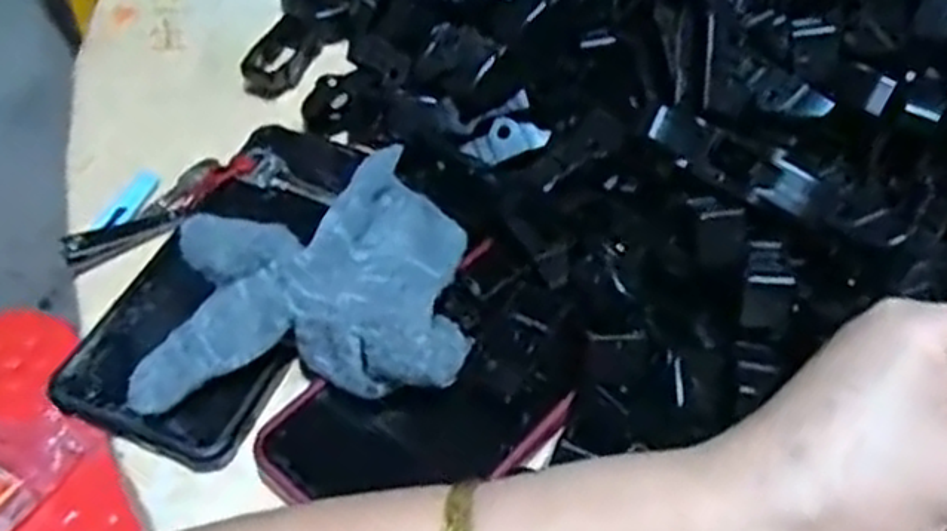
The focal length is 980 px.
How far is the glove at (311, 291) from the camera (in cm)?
37.6
